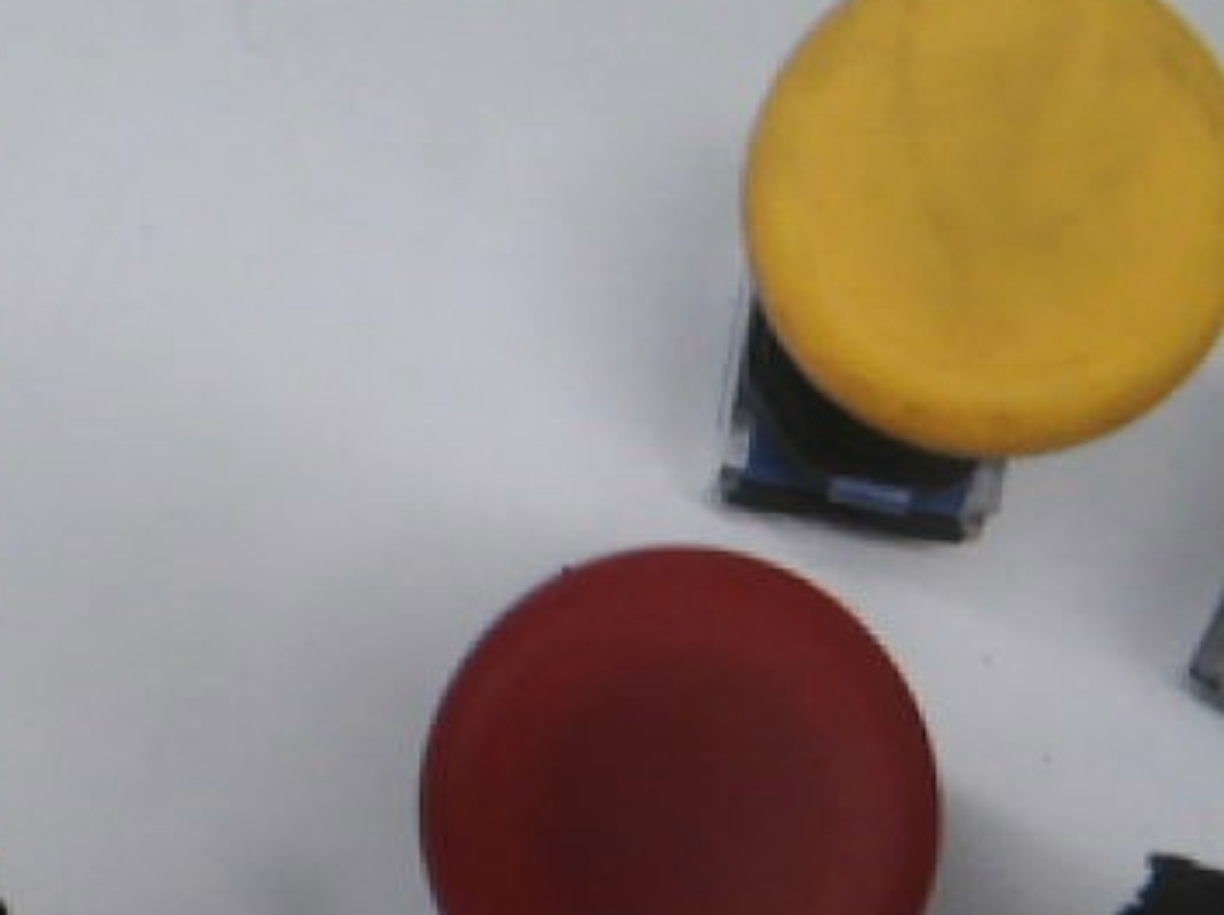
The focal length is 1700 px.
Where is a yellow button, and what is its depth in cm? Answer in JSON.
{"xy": [1003, 157], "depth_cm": 12.7}
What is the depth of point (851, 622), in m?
0.126
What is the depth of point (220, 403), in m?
0.202
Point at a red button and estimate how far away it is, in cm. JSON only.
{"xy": [681, 788], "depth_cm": 12.3}
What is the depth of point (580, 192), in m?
0.203
